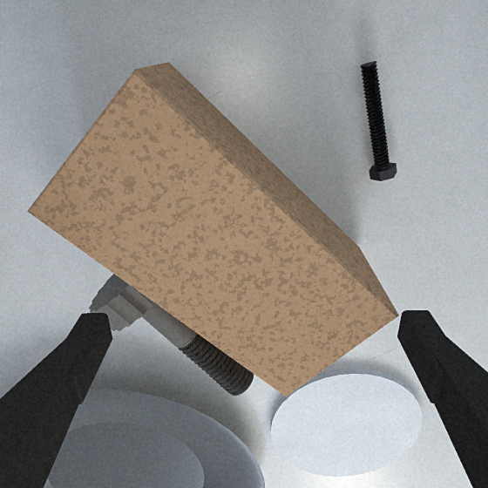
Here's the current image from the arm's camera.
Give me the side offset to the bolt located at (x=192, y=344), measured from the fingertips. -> Left 2.6 cm.
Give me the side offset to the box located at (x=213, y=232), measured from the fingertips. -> Left 1.2 cm.
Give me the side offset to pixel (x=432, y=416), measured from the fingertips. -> Right 10.5 cm.
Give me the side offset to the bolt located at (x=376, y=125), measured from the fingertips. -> Right 4.6 cm.
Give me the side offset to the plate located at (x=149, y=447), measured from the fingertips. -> Left 6.0 cm.
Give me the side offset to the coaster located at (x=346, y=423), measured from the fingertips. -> Right 5.4 cm.
